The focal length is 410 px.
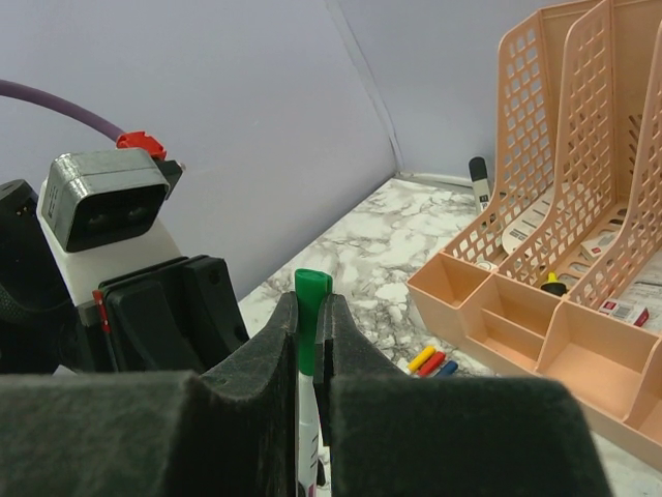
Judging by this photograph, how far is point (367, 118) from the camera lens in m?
0.860

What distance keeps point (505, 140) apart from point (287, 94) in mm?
416

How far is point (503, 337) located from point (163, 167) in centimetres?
39.5

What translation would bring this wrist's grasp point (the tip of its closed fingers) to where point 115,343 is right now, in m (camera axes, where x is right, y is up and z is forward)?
(-0.091, -0.023, 0.032)

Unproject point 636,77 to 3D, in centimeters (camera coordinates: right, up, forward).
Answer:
(33.7, 19.2, 44.6)

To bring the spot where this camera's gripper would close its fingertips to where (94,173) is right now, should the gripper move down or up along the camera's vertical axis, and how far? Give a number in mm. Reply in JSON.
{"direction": "up", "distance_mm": 49}

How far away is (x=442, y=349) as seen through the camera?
1.658ft

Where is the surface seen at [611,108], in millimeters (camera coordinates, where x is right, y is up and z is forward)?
(335, 171, 483)

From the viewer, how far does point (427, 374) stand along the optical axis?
0.482 m

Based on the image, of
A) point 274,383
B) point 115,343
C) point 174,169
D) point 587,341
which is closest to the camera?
point 274,383

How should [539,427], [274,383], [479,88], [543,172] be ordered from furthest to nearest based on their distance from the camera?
1. [479,88]
2. [543,172]
3. [274,383]
4. [539,427]

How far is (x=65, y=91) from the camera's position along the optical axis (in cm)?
57.8

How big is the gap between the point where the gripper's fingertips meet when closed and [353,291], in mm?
520

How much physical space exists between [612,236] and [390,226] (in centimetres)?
35.8

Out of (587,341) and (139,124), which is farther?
(139,124)

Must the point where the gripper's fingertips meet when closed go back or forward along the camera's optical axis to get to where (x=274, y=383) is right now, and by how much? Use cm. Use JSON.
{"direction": "back", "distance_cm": 7.8}

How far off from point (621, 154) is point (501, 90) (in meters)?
0.185

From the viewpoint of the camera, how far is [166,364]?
180 mm

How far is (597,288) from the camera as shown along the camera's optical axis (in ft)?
1.380

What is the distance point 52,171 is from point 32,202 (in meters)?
0.076

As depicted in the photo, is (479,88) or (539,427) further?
(479,88)

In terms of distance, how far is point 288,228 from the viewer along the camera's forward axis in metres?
0.832

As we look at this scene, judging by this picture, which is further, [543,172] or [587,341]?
[543,172]

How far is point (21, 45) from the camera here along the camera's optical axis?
0.537 metres

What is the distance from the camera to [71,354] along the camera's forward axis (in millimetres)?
227

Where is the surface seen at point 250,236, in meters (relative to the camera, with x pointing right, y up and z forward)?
(-0.160, 0.027, 0.793)

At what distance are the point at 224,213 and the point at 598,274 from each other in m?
0.589
